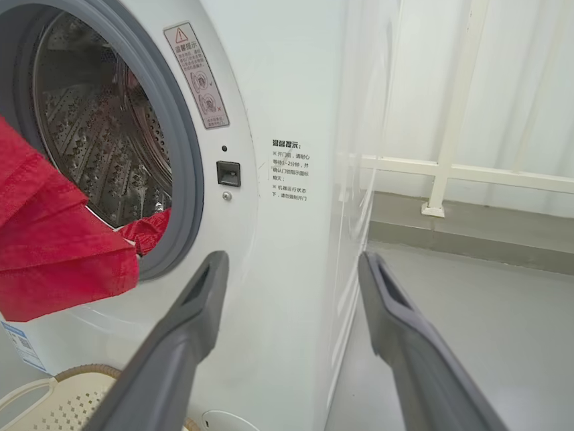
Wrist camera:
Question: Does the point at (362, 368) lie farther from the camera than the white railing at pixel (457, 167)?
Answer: No.

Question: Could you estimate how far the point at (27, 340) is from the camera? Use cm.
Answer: Its depth is about 55.2 cm.

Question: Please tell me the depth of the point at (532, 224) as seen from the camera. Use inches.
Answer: Roughly 36.9 in.

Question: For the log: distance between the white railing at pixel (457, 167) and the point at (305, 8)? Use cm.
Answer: It comes to 85.1 cm.

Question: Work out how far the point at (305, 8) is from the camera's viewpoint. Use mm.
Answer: Maybe 192 mm.

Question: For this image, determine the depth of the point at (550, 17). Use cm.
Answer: Depth: 75.3 cm.

